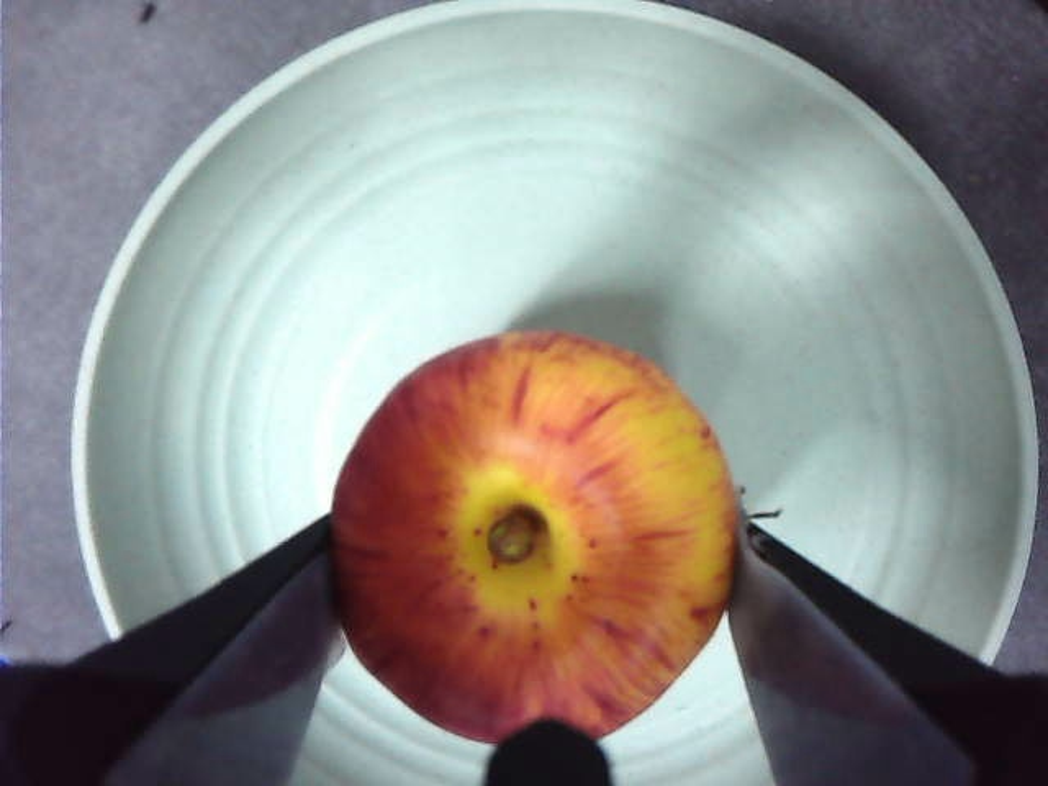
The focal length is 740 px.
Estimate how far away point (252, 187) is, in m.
0.154
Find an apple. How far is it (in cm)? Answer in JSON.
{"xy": [533, 526], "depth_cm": 11.2}
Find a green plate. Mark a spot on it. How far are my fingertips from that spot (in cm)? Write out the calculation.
Where the fingertips would meet: pixel (536, 533), depth ~ 13.4 cm
Green plate: pixel (817, 246), depth ~ 16.3 cm
Forward = object depth - fingertip depth = 16.3 - 13.4 = 2.9 cm
Right of the fingertips ~ 6.2 cm
Down from the fingertips ~ -5.8 cm
Total distance = sqrt(forward**2 + right**2 + down**2) = sqrt(2.9**2 + 6.2**2 + (-5.8)**2) = 9.0 cm
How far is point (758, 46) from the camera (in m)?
0.143
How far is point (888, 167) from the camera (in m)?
0.147
